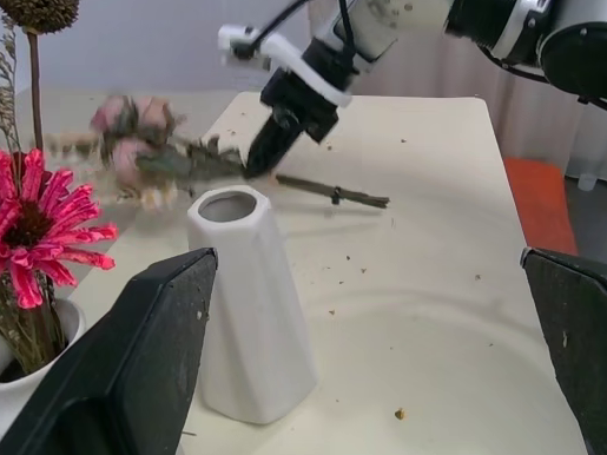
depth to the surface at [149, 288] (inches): 3.0
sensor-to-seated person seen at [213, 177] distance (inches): not visible
